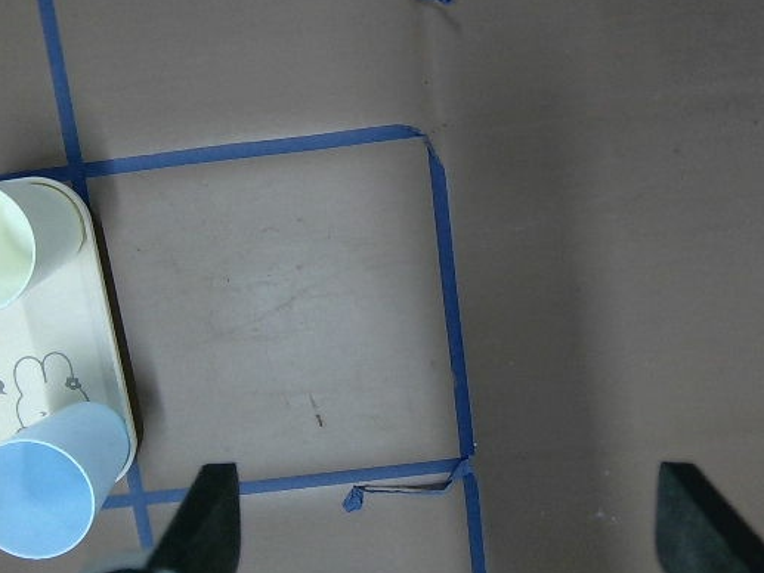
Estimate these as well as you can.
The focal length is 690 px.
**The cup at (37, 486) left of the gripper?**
yes

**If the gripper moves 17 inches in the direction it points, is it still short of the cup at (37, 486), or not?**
no

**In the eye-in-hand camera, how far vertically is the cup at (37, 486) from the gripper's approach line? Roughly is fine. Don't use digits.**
down: six inches

